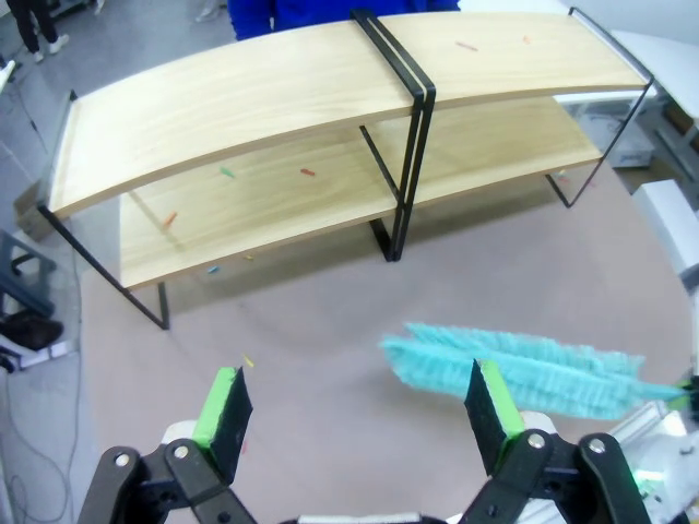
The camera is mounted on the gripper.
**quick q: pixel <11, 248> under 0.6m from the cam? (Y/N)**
N

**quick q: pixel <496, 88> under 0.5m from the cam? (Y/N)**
Y

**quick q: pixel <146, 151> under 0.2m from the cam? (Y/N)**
N

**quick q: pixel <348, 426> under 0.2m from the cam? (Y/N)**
N

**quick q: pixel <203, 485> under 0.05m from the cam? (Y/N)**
N

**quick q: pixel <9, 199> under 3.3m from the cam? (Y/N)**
Y

